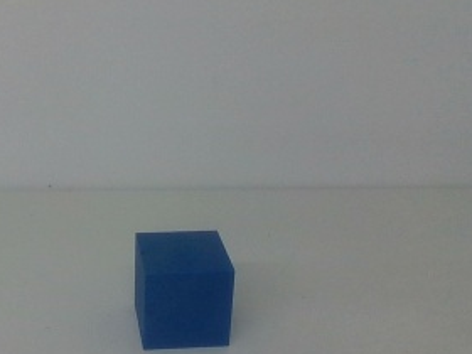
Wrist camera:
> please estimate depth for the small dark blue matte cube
The small dark blue matte cube sits about 41.2 cm away.
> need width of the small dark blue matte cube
Roughly 5.4 cm.
